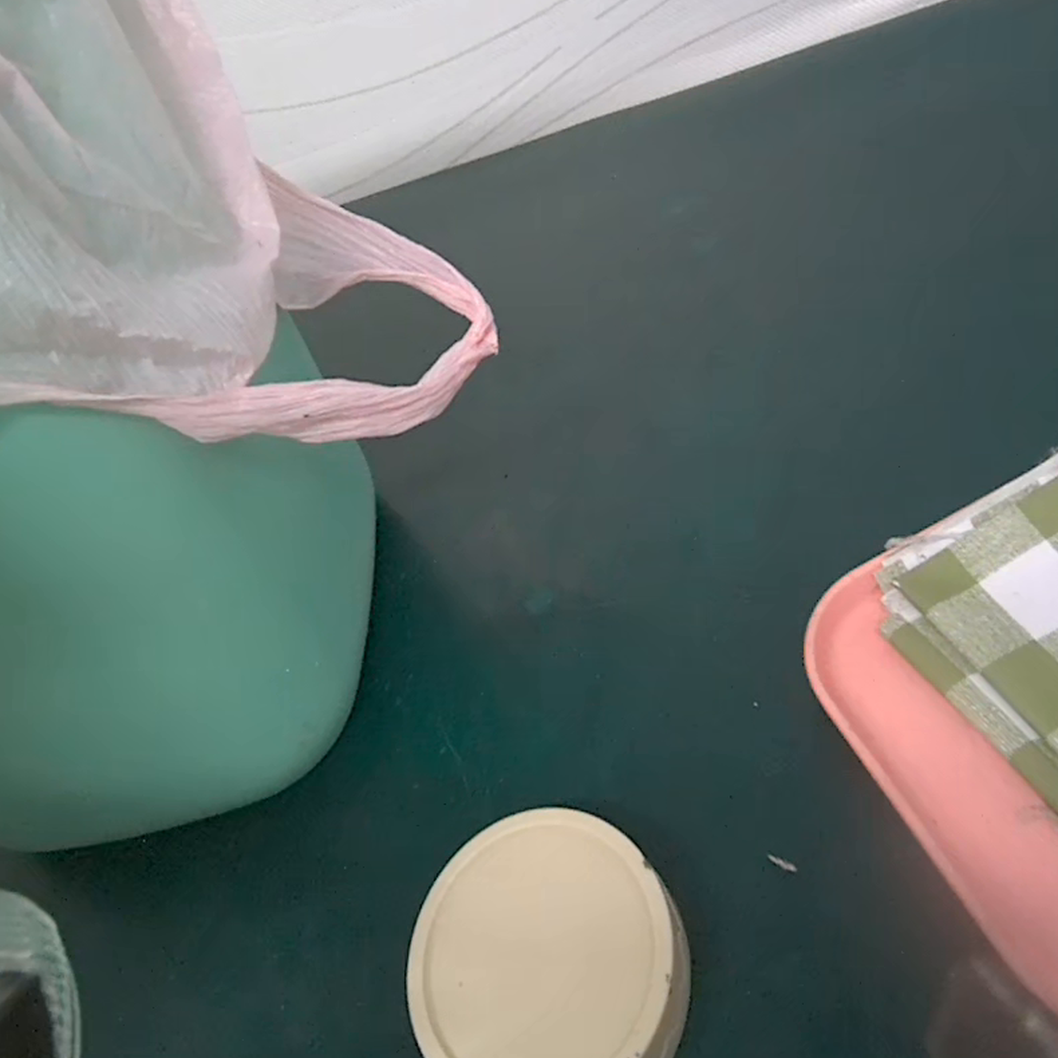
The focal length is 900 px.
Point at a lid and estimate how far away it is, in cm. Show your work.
Location: (549, 944)
Opposite edges: (421, 910), (677, 1038)
Apparent span = √((677 - 421)² + (1038 - 910)²) = 286 px
Actual span ≈ 8.2 cm
Depth = focal length · actual span / apparent span = 900 · 8.2 / 286 = 25.8 cm
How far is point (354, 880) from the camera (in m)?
0.313
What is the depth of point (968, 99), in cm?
46.9
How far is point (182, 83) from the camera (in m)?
0.272
